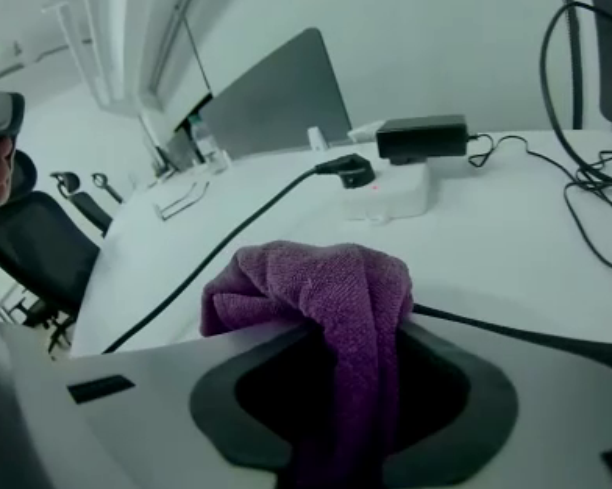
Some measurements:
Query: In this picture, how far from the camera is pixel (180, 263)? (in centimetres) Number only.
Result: 34.5
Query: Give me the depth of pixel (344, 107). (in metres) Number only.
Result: 0.412
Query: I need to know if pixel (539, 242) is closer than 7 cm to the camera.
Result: No.
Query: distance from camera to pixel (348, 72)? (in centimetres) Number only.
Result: 61.0
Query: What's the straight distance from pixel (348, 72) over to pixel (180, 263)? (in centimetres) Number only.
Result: 69.9
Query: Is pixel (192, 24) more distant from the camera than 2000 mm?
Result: No.
